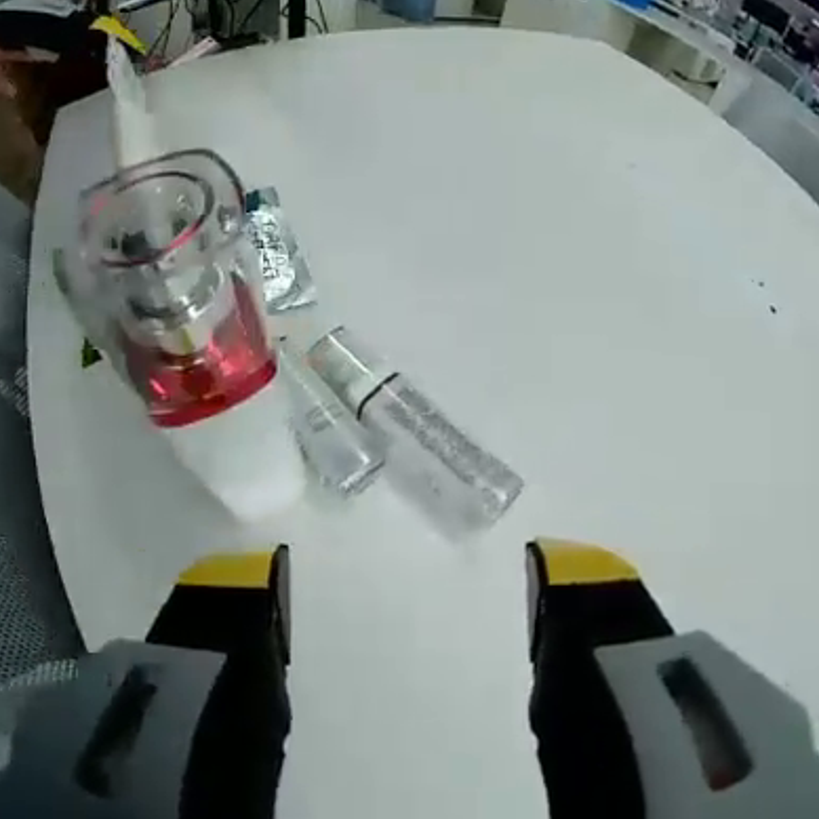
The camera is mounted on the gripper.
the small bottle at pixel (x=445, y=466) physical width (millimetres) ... 31
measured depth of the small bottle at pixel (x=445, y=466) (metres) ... 0.195
